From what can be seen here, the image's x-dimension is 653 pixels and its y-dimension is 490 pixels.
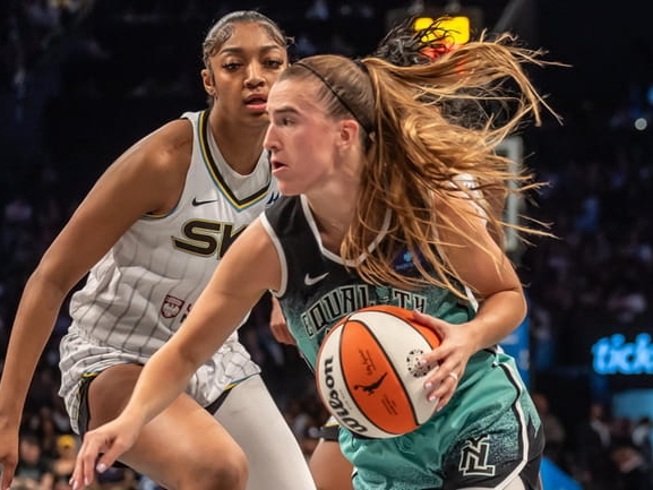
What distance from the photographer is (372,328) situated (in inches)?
119

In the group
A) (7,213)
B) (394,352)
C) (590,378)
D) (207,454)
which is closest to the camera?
(394,352)

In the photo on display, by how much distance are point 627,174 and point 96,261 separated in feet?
50.1

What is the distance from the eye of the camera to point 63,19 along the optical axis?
20.2 meters

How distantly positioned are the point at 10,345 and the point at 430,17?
3.78m

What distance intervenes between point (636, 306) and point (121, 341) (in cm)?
1249

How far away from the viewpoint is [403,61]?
3683mm

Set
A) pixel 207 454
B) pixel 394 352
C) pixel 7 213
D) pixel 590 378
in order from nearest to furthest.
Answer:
pixel 394 352 < pixel 207 454 < pixel 590 378 < pixel 7 213

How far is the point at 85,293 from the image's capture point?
4.24 meters

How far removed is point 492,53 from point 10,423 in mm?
1756

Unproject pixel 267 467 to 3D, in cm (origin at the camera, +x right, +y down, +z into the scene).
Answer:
(-18, 70, 402)

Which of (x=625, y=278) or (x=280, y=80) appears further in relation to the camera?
(x=625, y=278)

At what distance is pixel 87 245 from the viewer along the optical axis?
3833 millimetres

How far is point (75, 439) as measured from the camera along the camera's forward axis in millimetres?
11723

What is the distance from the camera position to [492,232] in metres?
3.51

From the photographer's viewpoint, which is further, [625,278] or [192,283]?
[625,278]

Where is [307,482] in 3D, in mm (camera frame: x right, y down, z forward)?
(-60, 740, 3989)

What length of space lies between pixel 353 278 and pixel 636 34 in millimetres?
20332

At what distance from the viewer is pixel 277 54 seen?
3998 millimetres

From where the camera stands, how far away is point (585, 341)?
14.9m

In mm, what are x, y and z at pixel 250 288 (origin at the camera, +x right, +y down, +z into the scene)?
(-190, 108, 3221)

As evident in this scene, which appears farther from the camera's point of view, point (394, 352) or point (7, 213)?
point (7, 213)

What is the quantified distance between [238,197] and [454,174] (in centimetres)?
107
